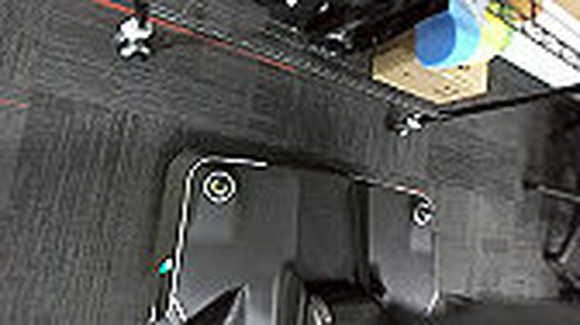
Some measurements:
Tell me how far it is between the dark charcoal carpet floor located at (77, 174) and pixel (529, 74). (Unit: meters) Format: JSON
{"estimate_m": 1.810}
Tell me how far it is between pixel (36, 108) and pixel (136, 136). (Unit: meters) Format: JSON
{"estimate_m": 0.208}
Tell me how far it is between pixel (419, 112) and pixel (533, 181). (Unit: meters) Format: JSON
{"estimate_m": 0.844}
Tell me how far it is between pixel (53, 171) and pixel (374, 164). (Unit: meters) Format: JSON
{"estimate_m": 0.949}
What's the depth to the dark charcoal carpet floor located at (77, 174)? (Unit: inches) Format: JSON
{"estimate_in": 28.1}
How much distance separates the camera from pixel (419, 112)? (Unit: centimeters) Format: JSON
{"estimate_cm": 121.2}
